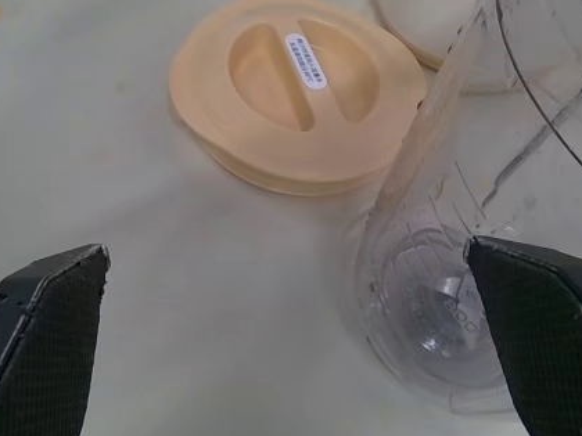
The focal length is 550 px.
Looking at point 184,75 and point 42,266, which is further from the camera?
point 184,75

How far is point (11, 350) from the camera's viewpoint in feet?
0.200

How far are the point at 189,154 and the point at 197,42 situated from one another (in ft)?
0.206

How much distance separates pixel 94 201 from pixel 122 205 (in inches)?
0.52

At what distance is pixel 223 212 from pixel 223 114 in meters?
0.050

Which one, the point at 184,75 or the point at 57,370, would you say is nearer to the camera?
the point at 57,370

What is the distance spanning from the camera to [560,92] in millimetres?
99

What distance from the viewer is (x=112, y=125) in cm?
27.5

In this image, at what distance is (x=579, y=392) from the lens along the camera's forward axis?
0.073m

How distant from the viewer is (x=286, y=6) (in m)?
0.313

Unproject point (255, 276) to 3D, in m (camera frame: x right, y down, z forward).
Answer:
(-0.016, 0.027, 0.251)

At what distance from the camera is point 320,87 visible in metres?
0.288

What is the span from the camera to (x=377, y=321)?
24.4cm

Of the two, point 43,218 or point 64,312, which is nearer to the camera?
point 64,312

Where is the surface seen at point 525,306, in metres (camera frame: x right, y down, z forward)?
(0.035, 0.013, 0.086)

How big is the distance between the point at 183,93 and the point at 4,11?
0.124m

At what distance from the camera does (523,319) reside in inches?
3.42

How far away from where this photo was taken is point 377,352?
245 mm

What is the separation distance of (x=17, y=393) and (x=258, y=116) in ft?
0.742

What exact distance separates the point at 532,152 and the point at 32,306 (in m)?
0.094

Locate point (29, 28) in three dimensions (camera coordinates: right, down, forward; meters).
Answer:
(-0.146, -0.107, 0.294)
